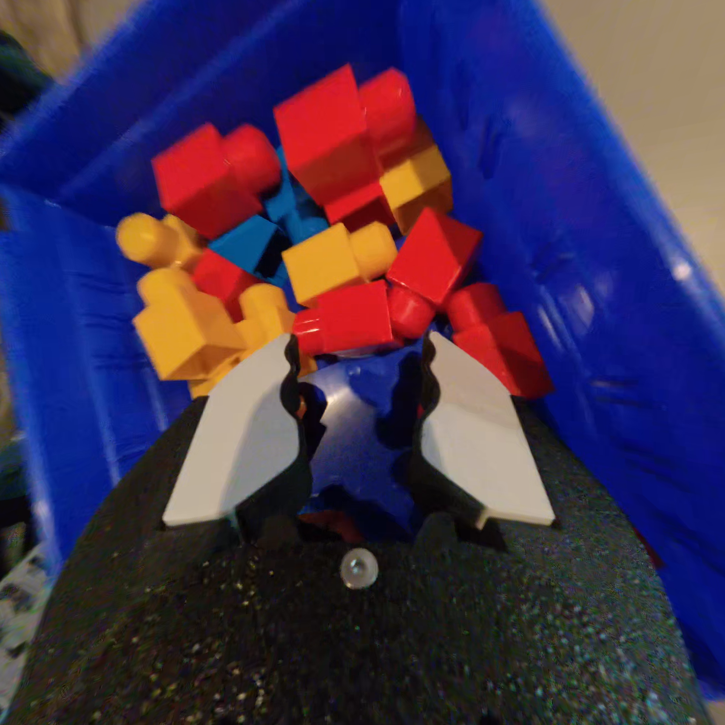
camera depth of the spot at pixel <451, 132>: 13.3 cm.
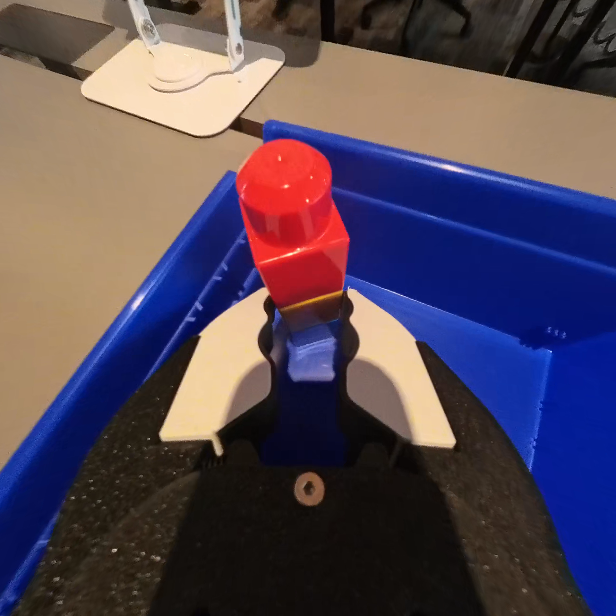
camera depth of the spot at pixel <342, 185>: 13.6 cm.
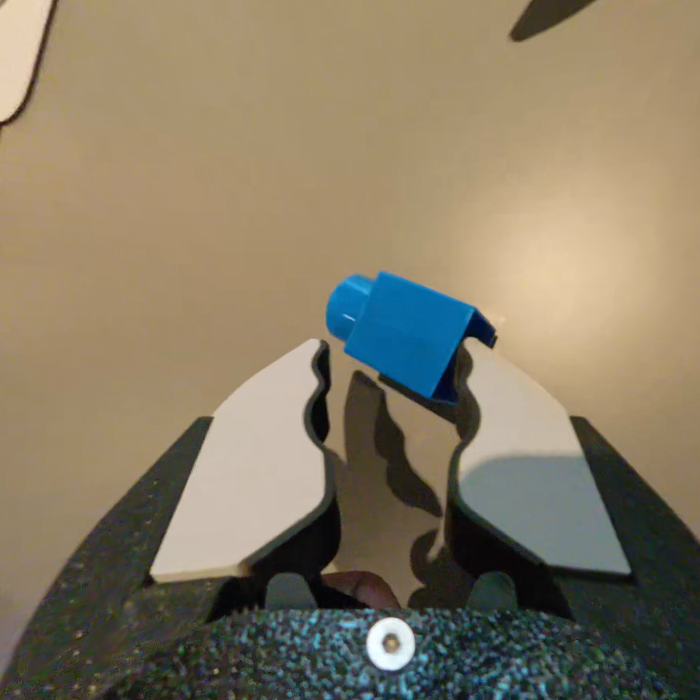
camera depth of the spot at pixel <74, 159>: 28.5 cm.
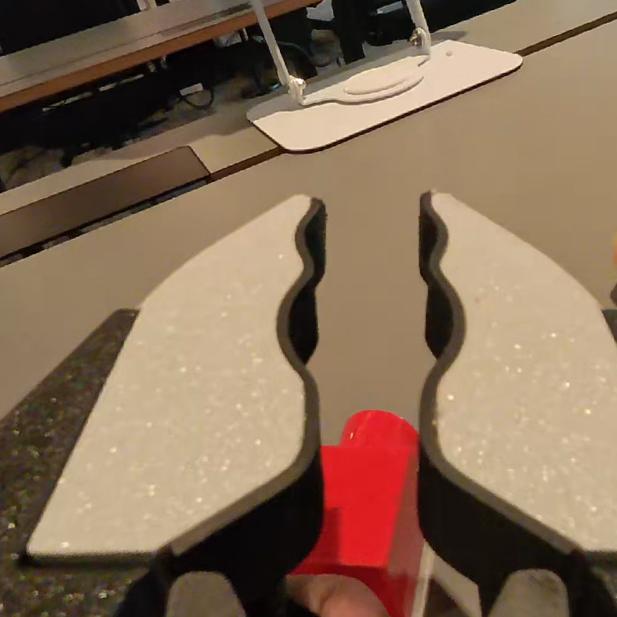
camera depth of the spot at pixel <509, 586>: 6.1 cm.
